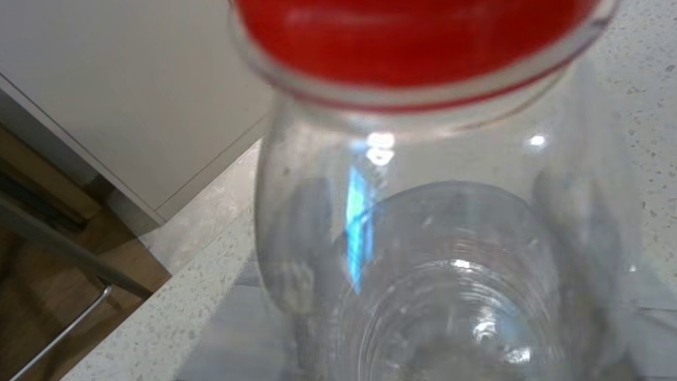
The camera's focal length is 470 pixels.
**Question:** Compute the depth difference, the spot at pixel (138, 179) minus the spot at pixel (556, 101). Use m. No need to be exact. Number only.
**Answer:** 1.1

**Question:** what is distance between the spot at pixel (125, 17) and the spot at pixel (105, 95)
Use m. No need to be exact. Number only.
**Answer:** 0.2

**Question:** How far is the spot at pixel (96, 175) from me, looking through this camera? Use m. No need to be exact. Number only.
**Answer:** 1.6

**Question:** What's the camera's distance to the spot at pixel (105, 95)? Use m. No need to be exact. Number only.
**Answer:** 1.2

